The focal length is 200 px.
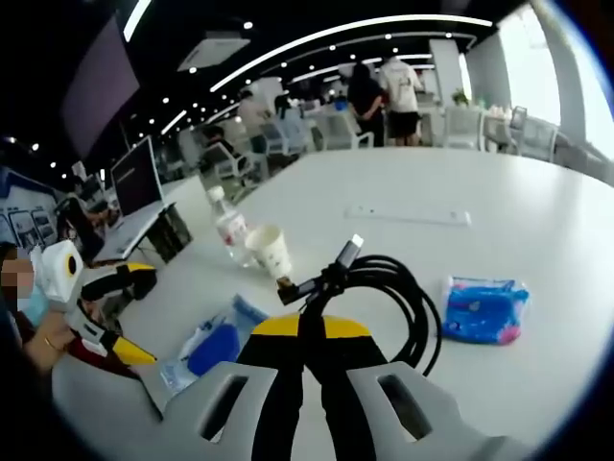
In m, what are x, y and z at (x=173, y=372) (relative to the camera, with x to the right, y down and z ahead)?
(-0.215, 0.227, 0.201)

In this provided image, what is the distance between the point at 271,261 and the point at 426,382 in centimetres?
31.0

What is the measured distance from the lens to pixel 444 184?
0.479 meters

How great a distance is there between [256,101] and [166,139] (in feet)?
9.045

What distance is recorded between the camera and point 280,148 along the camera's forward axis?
270.2cm

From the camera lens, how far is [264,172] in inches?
115.63

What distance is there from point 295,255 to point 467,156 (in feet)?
2.567

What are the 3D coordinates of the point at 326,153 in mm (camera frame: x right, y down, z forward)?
(84, -394, 1038)

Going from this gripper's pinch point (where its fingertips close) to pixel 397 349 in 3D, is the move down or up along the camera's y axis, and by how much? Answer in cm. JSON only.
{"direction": "down", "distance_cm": 9.3}

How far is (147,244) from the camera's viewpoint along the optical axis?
1.362 metres

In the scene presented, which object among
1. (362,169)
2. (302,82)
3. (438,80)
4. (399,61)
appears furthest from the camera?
(438,80)

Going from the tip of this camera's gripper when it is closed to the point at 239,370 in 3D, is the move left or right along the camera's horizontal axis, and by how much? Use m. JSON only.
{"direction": "left", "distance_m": 0.036}

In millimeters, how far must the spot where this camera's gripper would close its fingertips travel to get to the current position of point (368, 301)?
170

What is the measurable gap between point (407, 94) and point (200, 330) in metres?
2.664

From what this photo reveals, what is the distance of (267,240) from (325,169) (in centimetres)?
53.0

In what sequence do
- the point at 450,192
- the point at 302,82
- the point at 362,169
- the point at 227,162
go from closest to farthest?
the point at 450,192
the point at 362,169
the point at 227,162
the point at 302,82

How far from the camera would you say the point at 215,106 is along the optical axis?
4013 mm

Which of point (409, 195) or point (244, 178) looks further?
point (244, 178)

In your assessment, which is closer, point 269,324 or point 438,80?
point 269,324

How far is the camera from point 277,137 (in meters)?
2.621

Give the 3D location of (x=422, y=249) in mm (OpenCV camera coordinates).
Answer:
(199, 40, 323)

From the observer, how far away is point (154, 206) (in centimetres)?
50.9

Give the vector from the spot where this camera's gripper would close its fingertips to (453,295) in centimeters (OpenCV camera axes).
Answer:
(16.1, 2.7, 6.5)

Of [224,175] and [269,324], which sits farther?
[224,175]

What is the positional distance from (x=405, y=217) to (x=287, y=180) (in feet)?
1.741

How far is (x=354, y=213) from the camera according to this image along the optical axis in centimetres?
47.5

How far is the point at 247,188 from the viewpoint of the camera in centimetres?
286.0
